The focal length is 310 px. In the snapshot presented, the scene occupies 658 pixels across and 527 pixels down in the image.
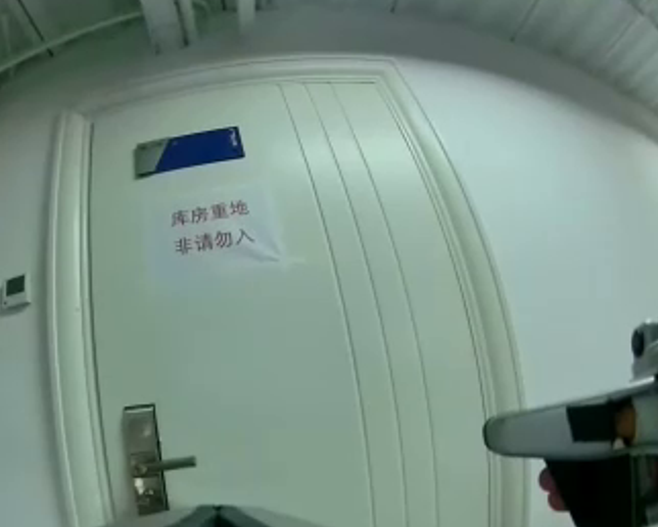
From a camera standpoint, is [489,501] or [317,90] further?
[317,90]

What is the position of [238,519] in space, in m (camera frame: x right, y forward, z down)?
(-0.023, 0.070, 0.078)

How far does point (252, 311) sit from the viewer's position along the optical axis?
630mm

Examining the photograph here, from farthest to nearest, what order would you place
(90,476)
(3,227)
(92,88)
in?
(92,88), (3,227), (90,476)

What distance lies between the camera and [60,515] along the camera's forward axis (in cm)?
33.3

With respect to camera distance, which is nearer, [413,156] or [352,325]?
[352,325]

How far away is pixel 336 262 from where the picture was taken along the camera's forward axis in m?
0.720

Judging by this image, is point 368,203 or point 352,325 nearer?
point 352,325

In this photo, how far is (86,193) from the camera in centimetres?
66.1

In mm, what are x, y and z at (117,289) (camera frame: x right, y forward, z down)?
(-457, 579, 33)

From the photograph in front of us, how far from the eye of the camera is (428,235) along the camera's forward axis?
81.0cm

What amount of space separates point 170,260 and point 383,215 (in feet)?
1.672

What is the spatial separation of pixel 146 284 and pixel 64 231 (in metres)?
0.276

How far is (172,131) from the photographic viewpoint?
0.785 metres

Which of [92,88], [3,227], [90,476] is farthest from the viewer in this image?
[92,88]

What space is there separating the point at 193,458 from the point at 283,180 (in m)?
0.658

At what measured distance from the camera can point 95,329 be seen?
1.737ft

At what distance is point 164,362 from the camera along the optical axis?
21.28 inches

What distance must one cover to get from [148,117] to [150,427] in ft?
2.768

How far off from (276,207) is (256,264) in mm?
154

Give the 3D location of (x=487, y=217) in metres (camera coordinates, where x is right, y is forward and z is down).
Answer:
(0.422, 0.872, -0.134)

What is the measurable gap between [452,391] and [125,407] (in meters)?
0.716

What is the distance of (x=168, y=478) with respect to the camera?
44.6cm
